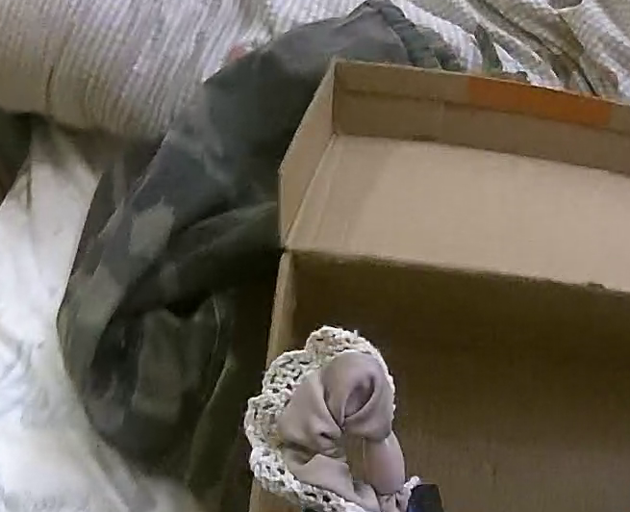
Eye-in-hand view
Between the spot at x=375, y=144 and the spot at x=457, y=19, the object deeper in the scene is the spot at x=457, y=19.
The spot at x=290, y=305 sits 24.1 cm from the camera.
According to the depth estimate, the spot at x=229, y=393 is 29.6 cm from the camera.
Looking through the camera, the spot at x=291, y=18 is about 43.9 cm away.
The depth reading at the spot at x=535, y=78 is 46.4 cm.
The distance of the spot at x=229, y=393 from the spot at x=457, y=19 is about 41.4 cm.
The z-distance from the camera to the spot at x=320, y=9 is 45.4 cm.
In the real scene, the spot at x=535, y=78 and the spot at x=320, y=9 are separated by 18.6 cm, point to point.
